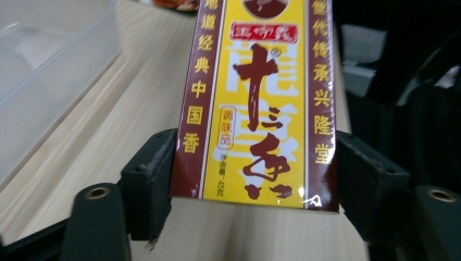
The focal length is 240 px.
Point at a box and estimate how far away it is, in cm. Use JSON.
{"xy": [257, 145], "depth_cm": 7.4}
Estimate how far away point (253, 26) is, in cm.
8.8
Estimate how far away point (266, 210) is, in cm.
16.4
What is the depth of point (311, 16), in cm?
8.9
